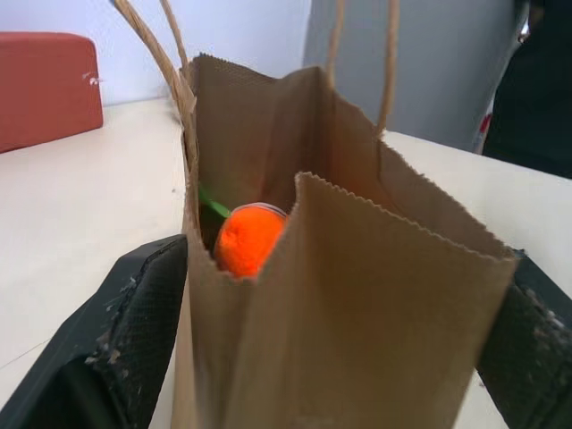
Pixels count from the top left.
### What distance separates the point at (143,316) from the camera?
6.6 cm

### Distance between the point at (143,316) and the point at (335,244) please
4.0 cm

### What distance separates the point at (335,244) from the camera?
7.4 cm

